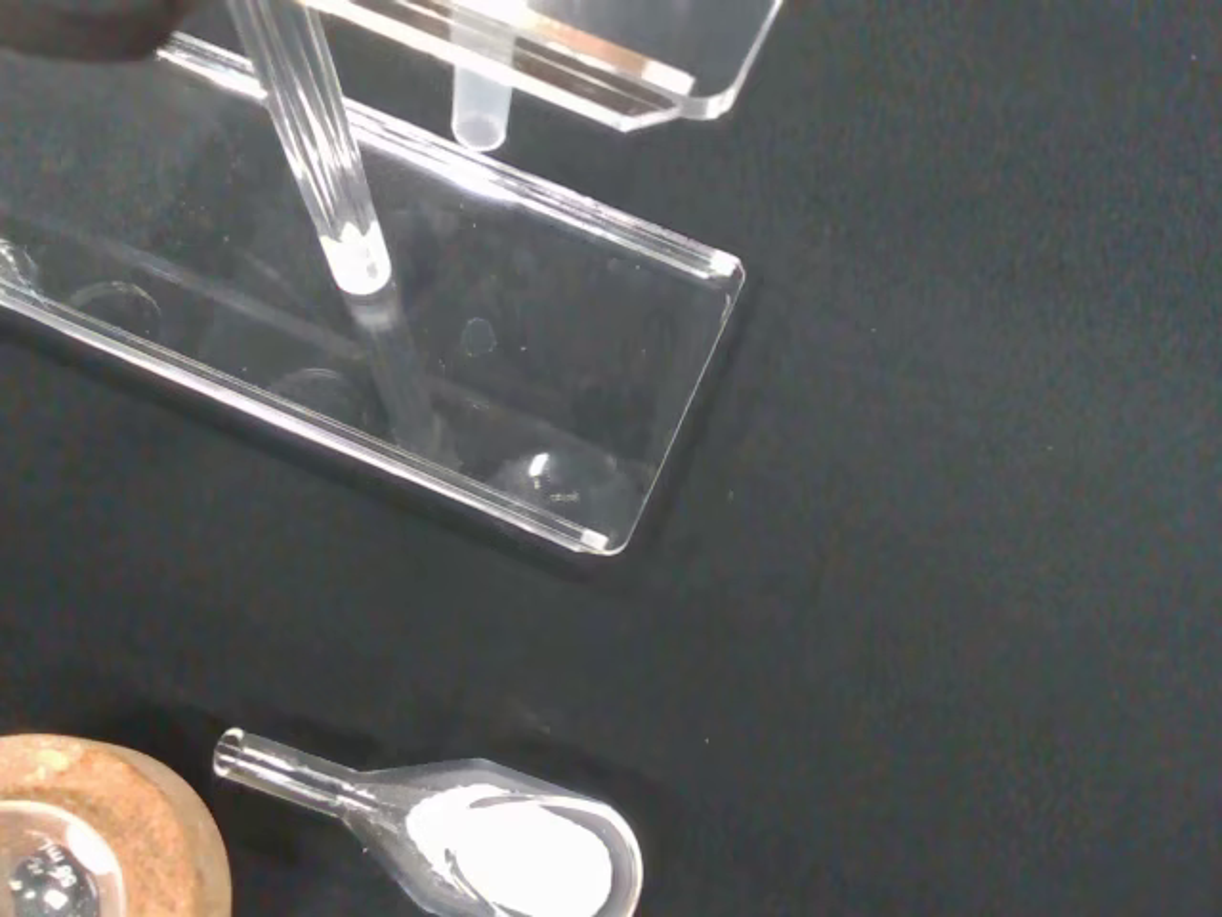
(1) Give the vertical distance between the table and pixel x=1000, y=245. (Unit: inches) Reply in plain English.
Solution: Its height is 0.0 inches.
